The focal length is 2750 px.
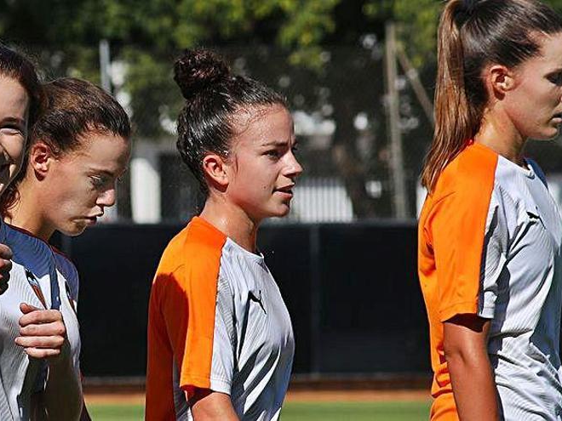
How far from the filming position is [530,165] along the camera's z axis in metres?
7.52

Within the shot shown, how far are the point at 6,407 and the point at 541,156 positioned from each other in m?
22.4

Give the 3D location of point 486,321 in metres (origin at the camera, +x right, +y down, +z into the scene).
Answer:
(0.51, 0.27, 6.81)

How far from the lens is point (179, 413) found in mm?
6937

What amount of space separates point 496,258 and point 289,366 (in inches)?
24.9

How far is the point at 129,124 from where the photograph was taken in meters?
7.67

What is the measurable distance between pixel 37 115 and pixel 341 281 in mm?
18748

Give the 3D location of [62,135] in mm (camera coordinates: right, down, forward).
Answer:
(-596, -204, 7499)

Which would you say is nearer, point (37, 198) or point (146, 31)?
point (37, 198)

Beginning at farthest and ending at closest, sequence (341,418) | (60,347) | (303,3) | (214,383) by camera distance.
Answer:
(303,3) > (341,418) > (214,383) > (60,347)

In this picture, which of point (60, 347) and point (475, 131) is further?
point (475, 131)

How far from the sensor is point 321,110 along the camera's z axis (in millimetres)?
26813

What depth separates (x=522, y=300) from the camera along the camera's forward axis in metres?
6.93

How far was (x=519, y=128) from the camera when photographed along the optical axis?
7.29 m

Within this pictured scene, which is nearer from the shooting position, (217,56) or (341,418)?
(217,56)

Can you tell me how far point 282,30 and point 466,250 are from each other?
33.7m

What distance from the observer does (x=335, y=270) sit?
81.1 ft

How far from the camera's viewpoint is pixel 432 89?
27.0 meters

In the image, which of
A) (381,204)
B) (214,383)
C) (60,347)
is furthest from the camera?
(381,204)

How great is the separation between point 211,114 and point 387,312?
1741 centimetres

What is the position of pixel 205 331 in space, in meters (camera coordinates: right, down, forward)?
(-0.18, 0.29, 6.67)

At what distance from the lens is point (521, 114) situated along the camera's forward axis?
7236 millimetres

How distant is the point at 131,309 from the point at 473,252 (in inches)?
689
